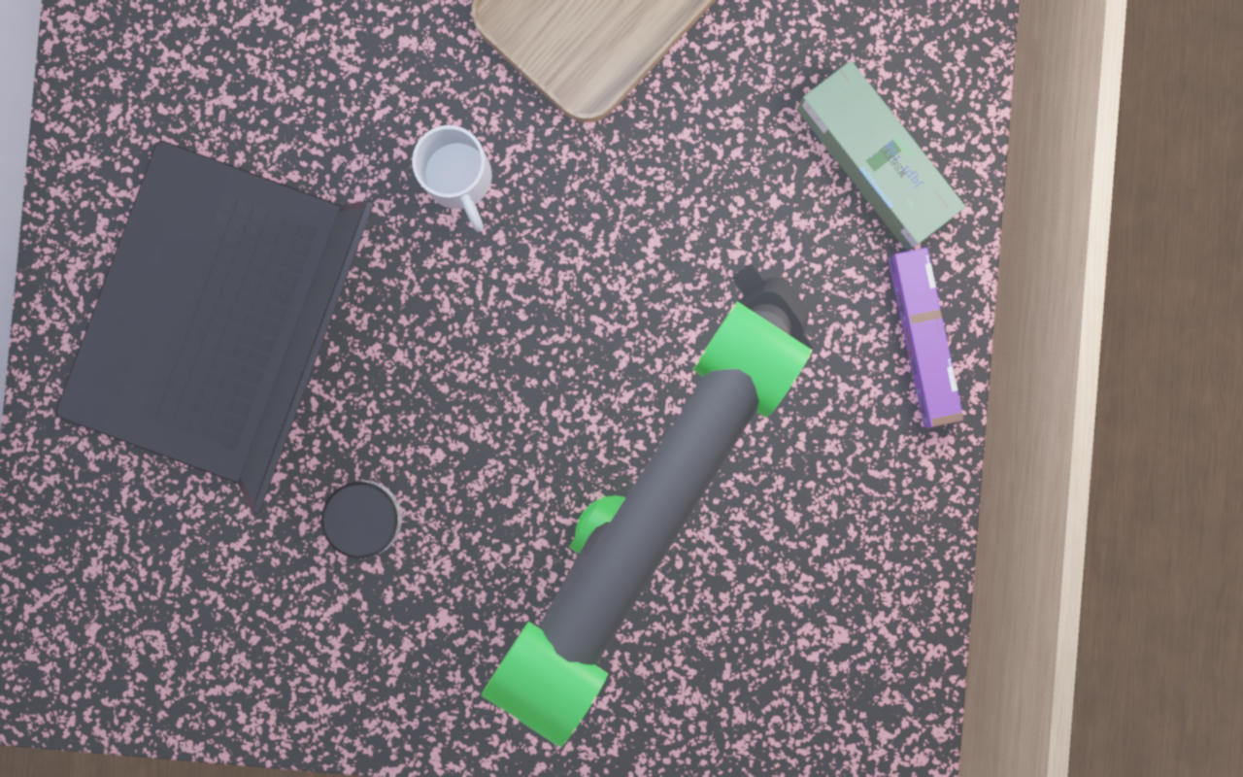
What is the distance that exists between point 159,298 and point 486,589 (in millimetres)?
486

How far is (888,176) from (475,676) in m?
0.713

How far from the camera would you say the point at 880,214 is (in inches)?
70.95

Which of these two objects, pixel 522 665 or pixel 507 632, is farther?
pixel 507 632

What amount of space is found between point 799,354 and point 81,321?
3.029 ft

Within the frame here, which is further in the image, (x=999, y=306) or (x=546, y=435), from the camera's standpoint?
(x=999, y=306)

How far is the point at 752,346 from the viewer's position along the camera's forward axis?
1.261 meters

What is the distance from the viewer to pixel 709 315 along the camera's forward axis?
1812 millimetres

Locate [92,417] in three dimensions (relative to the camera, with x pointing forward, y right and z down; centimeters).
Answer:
(179.8, -58.8, 3.2)

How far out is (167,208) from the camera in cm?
180.4

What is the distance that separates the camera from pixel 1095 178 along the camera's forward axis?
1.656 meters

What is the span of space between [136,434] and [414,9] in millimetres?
568

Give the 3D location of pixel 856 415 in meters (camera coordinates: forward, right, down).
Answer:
(1.809, 0.262, 0.030)

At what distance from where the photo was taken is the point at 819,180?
1.816m

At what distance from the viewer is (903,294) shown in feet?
5.794

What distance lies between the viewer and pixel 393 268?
1814 mm
